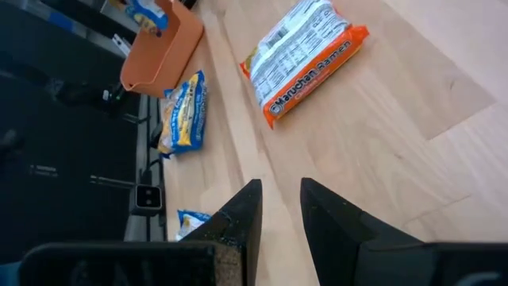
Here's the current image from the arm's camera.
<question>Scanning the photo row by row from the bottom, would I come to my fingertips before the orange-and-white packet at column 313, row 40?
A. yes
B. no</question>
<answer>A.</answer>
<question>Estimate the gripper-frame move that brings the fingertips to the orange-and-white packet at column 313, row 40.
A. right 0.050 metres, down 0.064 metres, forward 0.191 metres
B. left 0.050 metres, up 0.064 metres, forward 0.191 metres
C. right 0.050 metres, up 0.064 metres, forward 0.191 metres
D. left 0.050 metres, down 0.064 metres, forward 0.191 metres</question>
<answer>C.</answer>
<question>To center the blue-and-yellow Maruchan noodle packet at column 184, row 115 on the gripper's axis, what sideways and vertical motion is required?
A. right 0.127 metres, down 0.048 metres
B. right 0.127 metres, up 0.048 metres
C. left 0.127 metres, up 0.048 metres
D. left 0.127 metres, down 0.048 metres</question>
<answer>D.</answer>
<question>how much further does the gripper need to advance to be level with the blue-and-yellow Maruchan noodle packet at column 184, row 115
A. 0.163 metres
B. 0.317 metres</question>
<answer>B.</answer>
